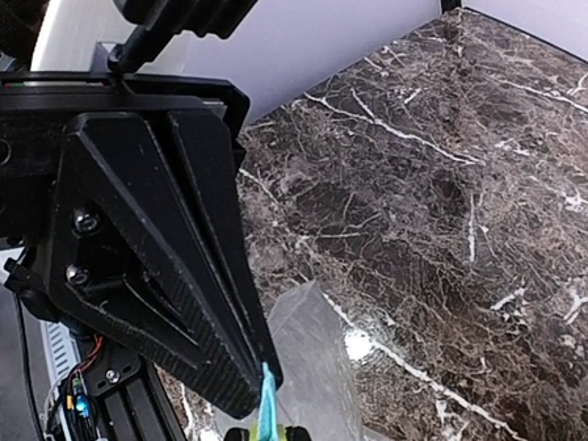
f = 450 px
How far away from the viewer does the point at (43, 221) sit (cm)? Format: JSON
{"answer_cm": 12.1}
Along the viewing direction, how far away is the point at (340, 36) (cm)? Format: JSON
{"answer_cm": 67.3}
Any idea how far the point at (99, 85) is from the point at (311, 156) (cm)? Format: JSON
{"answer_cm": 45.9}
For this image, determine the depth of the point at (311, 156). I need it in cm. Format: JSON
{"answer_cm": 56.4}
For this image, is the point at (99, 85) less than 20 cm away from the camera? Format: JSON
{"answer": true}
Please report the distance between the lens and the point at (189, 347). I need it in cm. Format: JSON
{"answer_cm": 10.9}
